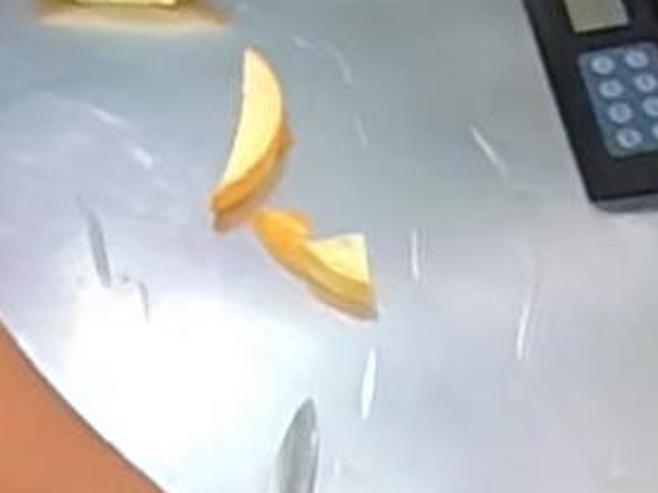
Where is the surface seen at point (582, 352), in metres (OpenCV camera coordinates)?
(0.119, 0.050, 0.643)

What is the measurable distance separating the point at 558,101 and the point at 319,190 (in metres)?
0.131

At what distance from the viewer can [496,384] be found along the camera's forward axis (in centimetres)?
64.0

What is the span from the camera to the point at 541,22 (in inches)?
29.07

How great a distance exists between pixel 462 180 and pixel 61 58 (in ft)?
0.760

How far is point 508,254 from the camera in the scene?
664mm

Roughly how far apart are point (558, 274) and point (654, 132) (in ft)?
0.279

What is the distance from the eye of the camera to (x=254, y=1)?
0.775 metres

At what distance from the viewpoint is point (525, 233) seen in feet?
2.197

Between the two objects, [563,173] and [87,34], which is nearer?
[563,173]

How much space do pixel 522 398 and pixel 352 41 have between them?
0.757 ft

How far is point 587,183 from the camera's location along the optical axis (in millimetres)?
675

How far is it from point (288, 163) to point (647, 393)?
0.695 ft

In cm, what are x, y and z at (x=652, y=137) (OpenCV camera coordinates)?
(15.8, -5.3, 66.7)

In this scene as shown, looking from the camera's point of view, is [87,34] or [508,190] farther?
[87,34]

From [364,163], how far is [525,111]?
0.286 ft

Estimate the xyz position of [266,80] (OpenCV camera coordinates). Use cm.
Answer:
(-3.1, -8.4, 70.7)

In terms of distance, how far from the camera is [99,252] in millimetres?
666

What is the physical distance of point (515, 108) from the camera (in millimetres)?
706

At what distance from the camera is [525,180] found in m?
0.686

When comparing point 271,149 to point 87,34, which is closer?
point 271,149
